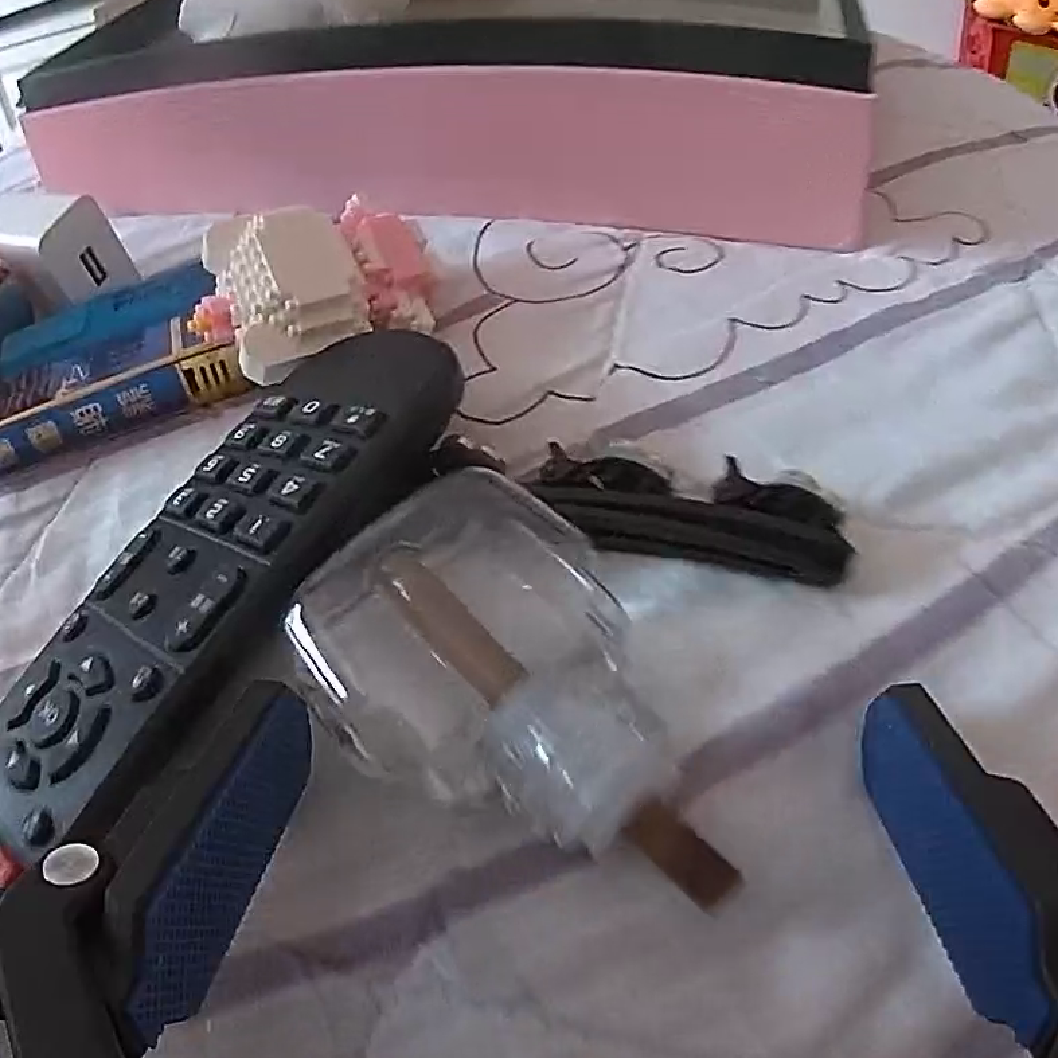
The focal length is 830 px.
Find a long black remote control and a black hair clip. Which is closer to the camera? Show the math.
Long black remote control: at (195, 608), depth ~ 11.3 cm
Black hair clip: at (693, 520), depth ~ 13.5 cm
Compare the depths: 11.3 < 13.5
Answer: long black remote control
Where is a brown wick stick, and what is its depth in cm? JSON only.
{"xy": [464, 648], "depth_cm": 11.3}
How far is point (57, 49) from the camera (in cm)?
81.6
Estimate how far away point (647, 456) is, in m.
0.157
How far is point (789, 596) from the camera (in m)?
0.133
